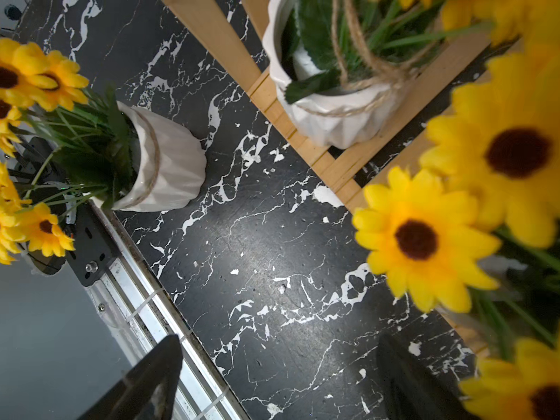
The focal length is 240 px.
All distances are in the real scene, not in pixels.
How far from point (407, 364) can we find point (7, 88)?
0.663ft

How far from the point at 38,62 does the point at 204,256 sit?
0.624 ft

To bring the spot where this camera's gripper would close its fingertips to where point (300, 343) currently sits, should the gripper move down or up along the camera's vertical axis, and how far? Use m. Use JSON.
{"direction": "down", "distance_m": 0.073}

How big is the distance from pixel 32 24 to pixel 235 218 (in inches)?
15.32

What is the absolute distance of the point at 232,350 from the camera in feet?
0.840

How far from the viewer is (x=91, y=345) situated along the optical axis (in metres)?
0.310

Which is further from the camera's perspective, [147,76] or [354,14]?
[147,76]

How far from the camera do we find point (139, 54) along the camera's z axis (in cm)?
27.6

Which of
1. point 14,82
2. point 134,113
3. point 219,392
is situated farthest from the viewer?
point 219,392

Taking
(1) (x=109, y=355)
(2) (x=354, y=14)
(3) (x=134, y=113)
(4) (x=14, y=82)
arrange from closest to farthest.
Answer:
(2) (x=354, y=14) → (4) (x=14, y=82) → (3) (x=134, y=113) → (1) (x=109, y=355)

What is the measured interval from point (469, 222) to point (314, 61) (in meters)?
0.113

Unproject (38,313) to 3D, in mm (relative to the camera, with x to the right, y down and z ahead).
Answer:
(-351, 140, 337)

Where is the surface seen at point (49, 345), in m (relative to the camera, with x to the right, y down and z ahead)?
(-0.333, 0.182, 0.334)

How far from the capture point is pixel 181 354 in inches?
3.54

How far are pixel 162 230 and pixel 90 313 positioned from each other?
158 millimetres

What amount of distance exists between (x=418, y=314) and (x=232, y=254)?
184 mm

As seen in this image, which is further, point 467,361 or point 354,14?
point 467,361

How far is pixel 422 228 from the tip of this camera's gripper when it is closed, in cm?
6.8

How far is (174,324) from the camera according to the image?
0.276m

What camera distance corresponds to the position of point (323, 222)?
225 millimetres

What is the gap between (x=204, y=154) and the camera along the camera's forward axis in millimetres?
257

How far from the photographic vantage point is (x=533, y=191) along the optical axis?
51 millimetres

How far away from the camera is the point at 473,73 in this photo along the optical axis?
0.180 metres

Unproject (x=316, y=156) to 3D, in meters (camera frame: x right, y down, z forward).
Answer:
(0.031, -0.043, 0.204)

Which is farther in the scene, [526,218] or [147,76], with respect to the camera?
[147,76]

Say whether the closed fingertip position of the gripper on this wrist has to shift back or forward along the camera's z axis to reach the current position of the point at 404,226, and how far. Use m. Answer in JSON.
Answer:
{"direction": "back", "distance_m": 0.026}

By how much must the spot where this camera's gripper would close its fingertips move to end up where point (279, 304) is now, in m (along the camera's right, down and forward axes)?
(-0.001, 0.039, 0.145)
